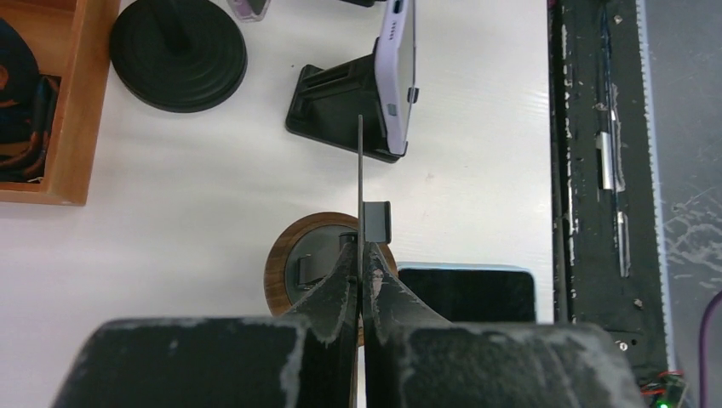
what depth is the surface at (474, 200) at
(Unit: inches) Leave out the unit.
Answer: 14.7
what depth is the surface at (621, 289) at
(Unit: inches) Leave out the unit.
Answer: 15.5
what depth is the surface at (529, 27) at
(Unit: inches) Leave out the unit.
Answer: 17.0
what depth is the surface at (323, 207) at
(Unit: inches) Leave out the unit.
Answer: 13.3
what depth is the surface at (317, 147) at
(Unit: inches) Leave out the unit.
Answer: 13.7
